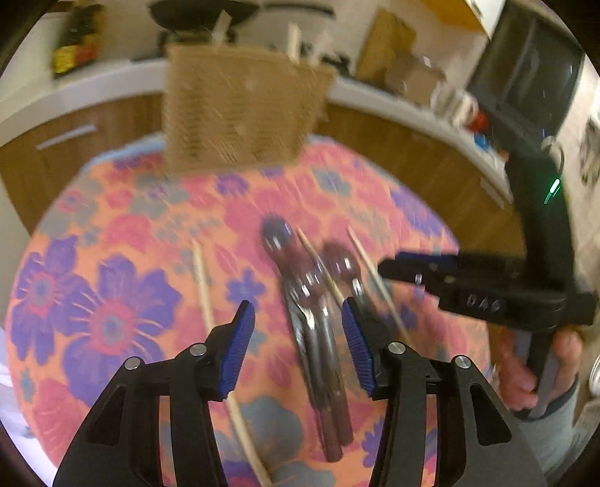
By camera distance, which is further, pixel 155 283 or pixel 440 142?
pixel 440 142

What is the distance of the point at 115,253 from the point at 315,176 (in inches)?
10.19

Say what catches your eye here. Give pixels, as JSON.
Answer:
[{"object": "clear plastic spoons", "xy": [315, 330]}]

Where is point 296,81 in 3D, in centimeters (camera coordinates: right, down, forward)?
(-0.3, -17.4, 19.5)

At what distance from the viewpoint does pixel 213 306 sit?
0.521ft

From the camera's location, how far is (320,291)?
0.192 metres

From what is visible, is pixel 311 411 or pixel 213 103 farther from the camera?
pixel 213 103

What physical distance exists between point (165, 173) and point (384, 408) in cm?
31.6

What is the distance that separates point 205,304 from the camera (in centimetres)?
15.5

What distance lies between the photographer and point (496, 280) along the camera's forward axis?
0.093 m

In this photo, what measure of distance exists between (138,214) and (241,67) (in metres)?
0.168

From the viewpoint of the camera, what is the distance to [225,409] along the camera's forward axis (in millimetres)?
116

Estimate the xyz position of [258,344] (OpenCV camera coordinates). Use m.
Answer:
(-0.029, 0.069, 0.152)

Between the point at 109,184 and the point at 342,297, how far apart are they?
0.913 feet

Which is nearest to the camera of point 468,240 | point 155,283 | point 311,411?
point 311,411

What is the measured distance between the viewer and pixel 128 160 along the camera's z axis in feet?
0.717

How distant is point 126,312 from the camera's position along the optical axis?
0.130 meters

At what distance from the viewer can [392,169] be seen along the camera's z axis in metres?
0.752
